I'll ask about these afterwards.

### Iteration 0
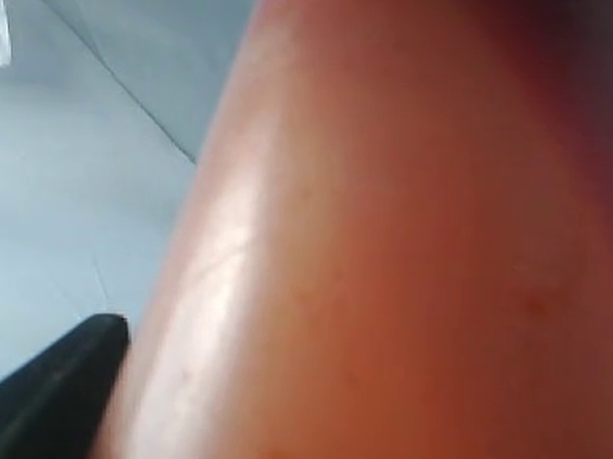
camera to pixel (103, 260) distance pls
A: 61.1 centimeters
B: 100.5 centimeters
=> B
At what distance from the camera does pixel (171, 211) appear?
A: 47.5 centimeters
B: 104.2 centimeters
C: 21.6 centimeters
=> B
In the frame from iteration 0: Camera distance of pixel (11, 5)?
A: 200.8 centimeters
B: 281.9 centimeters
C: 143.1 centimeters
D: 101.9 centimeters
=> D

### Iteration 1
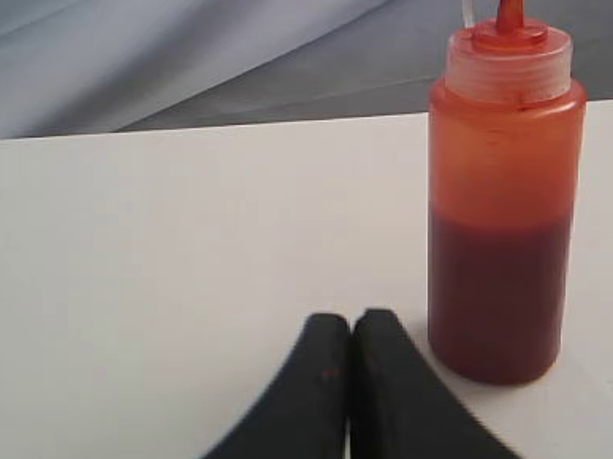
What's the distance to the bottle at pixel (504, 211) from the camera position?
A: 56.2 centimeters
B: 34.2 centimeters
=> B
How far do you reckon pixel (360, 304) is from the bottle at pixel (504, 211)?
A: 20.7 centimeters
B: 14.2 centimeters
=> B
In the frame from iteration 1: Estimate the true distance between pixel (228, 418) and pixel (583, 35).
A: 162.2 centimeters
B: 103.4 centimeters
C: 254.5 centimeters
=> B
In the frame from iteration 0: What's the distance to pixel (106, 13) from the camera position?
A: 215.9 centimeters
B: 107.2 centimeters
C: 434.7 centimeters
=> B
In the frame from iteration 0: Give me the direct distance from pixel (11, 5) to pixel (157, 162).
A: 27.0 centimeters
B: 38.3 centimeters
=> A
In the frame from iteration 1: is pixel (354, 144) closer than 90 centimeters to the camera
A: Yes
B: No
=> A
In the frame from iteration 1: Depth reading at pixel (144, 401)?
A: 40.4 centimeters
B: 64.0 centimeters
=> A
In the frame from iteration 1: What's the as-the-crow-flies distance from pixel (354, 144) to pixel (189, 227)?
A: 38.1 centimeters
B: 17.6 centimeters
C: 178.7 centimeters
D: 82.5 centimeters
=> B
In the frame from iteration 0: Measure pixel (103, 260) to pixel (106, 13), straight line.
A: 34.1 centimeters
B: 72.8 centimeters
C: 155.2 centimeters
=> A
